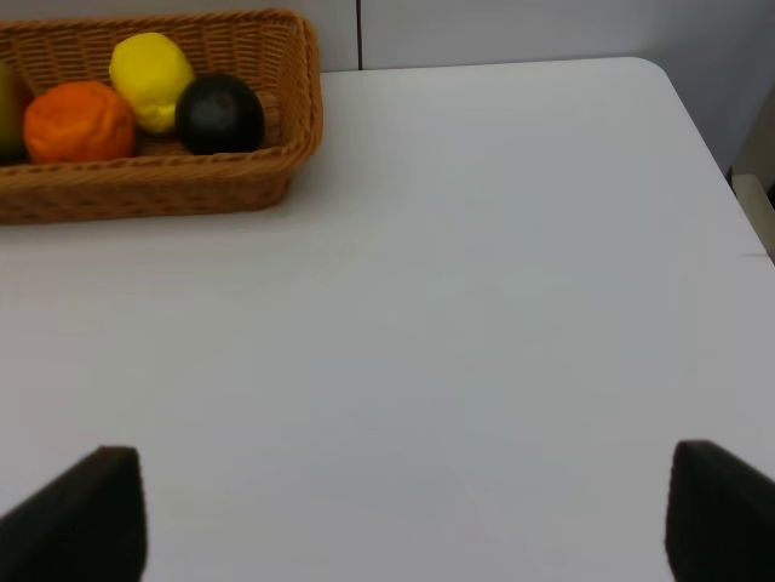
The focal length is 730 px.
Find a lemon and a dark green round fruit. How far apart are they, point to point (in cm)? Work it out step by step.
Lemon: pixel (151, 72), depth ≈ 53.1 cm
Dark green round fruit: pixel (219, 114), depth ≈ 51.2 cm
Offset in the image plane ≈ 6.3 cm
Depth offset = 53.1 − 51.2 = 1.9 cm
Distance = √(offset in the image plane² + depth offset²) = √(6.3² + 1.9²) = 6.6 cm
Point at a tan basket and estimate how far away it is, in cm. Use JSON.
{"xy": [268, 47], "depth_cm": 60.1}
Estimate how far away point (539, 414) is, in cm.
41.7
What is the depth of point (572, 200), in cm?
53.9
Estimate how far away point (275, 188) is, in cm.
51.4
